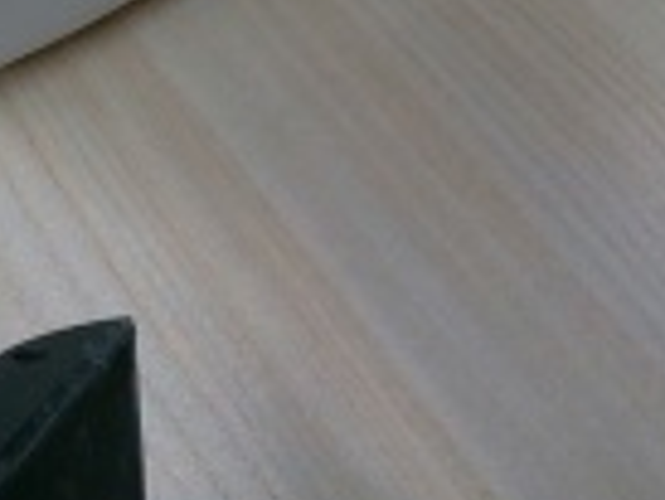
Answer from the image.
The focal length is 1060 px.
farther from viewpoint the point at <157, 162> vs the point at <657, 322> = point at <157, 162>
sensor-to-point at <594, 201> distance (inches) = 6
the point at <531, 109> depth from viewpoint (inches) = 6
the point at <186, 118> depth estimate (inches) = 6
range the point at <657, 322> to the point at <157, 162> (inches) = 3
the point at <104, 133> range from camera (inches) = 6
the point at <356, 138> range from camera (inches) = 6
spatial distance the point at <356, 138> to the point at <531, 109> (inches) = 1
